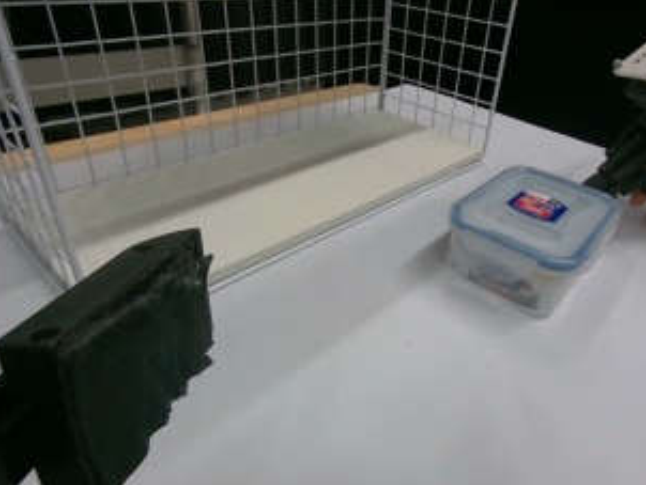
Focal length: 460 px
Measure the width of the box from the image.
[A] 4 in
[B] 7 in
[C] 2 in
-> [A]
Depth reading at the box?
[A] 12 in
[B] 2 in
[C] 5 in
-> [A]
